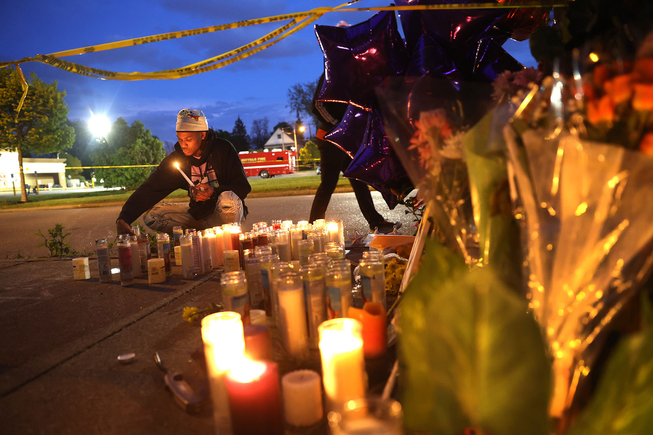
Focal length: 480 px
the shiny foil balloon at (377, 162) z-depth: 2.0m
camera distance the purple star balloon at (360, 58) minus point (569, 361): 0.8m
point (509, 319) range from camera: 1.0m
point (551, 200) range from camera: 1.1m
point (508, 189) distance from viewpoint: 1.2m
